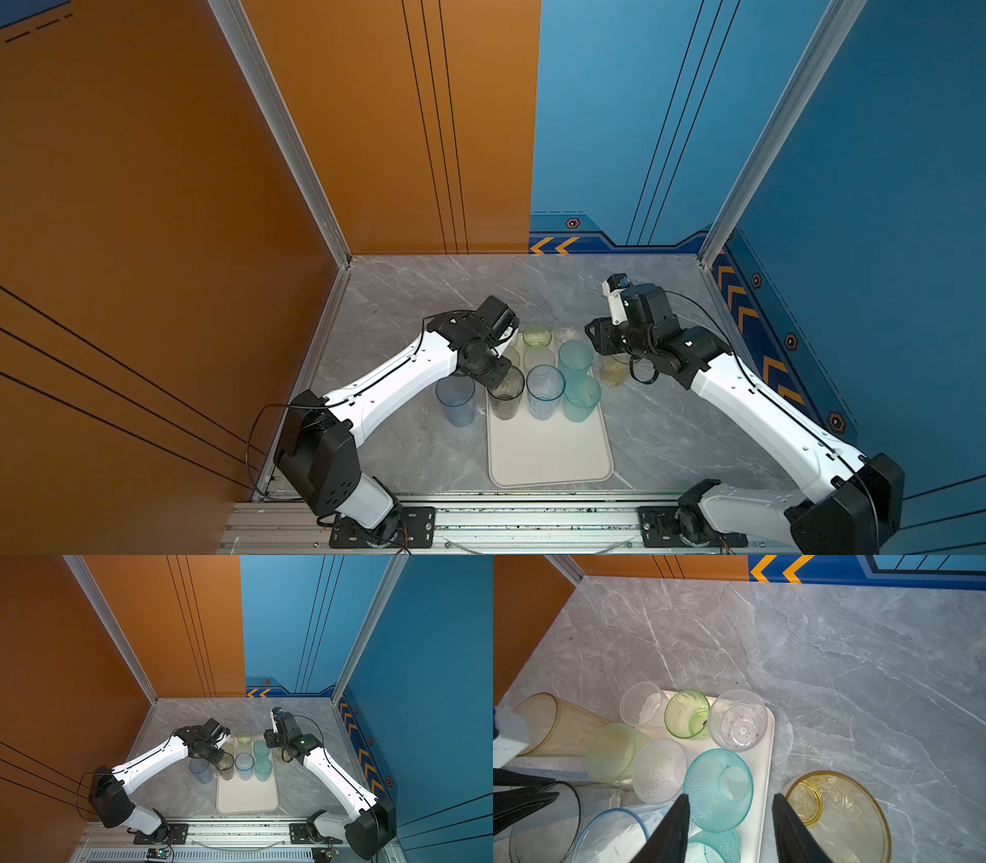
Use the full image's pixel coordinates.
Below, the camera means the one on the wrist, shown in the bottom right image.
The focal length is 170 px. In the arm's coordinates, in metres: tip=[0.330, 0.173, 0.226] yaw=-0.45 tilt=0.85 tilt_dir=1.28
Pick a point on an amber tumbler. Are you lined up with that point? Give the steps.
Amber tumbler: at (546, 725)
Where the gripper would land if lowered straight down: (748, 789)
Gap right in the picture ≈ -0.275 m
Gap up in the picture ≈ 0.075 m
Picture right, in the arm's axes = (cos(yaw), sin(yaw)) = (cos(-0.45), sin(-0.45)) = (0.900, -0.435)
Picture up, in the arm's axes = (-sin(yaw), cos(yaw)) = (0.435, 0.900)
Move = gap right · picture right + gap up · picture up = -0.275 · (0.900, -0.435) + 0.075 · (0.435, 0.900) = (-0.215, 0.187) m
New position = tip + move = (0.330, 0.173) + (-0.215, 0.187) = (0.115, 0.360) m
Length of the move = √((-0.215)² + 0.187²) = 0.285 m
Lined up (within 0.02 m)? 0.285 ≥ 0.02, so no
